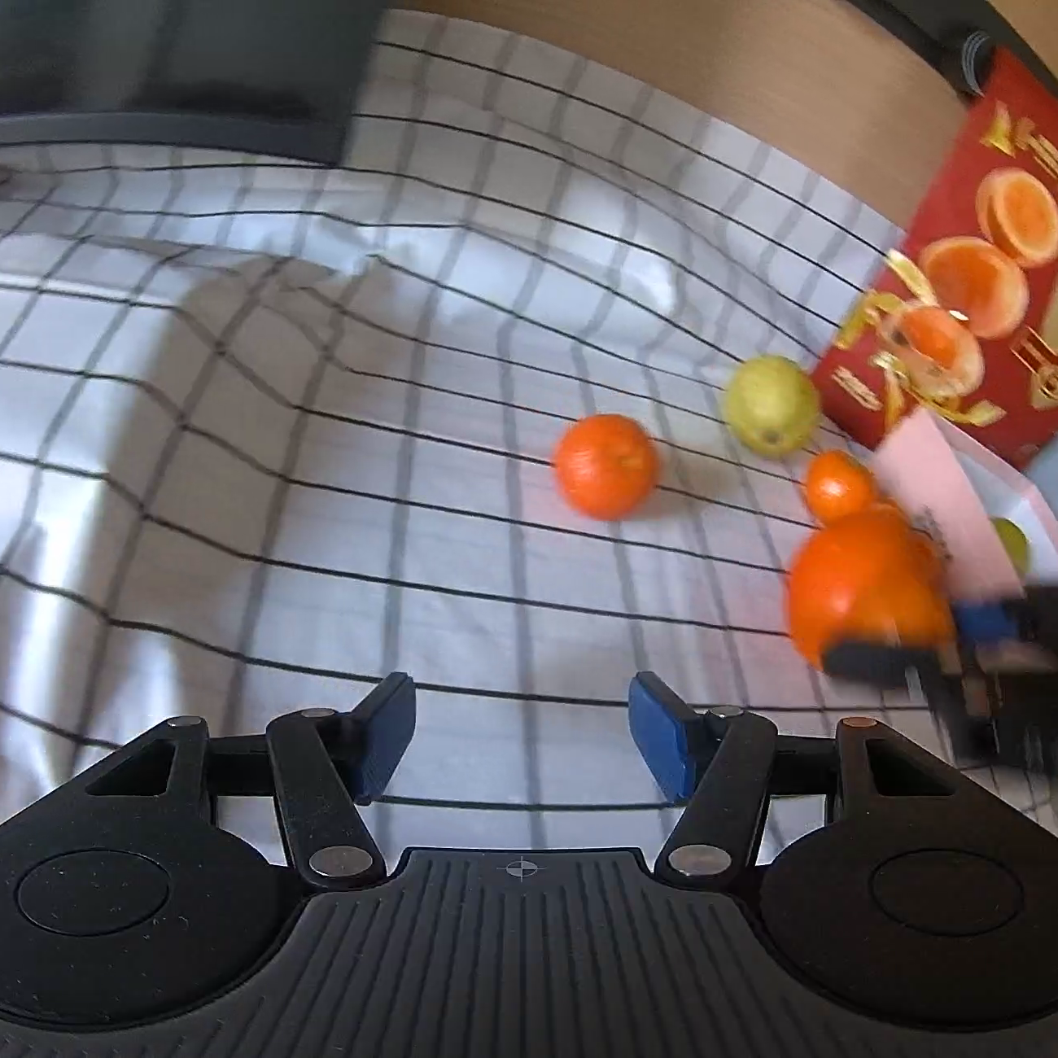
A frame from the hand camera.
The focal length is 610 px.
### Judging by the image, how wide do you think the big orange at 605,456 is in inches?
Approx. 1.8 inches.

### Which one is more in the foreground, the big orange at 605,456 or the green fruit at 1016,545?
The big orange.

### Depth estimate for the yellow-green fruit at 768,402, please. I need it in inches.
Approx. 12.3 inches.

